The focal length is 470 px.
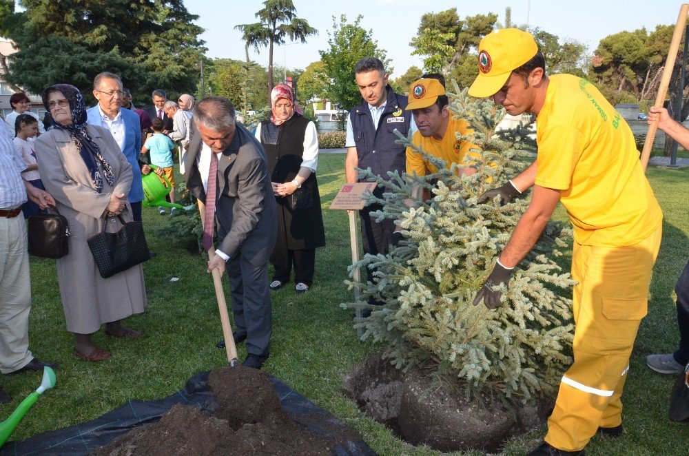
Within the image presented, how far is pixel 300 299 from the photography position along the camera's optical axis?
17.4 ft

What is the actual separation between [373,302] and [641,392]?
2.36 meters

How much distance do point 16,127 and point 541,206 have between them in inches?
280

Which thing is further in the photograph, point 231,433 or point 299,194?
point 299,194

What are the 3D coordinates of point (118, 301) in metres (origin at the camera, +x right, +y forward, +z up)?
(-1.93, 4.04, -0.63)

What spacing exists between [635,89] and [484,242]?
141ft

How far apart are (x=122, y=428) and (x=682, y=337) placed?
4.05 metres

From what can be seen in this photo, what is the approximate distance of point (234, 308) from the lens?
4.22 meters

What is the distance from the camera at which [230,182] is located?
3520 mm

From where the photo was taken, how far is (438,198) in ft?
9.59

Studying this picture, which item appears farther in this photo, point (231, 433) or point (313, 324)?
point (313, 324)

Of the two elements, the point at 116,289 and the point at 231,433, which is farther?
the point at 116,289

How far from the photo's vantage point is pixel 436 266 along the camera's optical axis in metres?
2.88

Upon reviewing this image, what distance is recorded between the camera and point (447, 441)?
2850 millimetres

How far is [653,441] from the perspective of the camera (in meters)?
2.89

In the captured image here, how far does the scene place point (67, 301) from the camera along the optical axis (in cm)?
380

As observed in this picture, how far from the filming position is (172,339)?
4426mm

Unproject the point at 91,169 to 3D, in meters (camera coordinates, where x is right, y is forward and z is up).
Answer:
(-2.04, 3.81, 0.47)

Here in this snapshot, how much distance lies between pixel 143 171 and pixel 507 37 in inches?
278

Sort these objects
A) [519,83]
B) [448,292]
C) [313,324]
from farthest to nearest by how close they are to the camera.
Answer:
[313,324]
[448,292]
[519,83]

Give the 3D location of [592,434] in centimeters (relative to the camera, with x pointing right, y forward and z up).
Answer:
(130, 249, -109)

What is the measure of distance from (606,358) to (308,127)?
12.1ft

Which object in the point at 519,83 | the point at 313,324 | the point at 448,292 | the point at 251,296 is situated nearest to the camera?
the point at 519,83
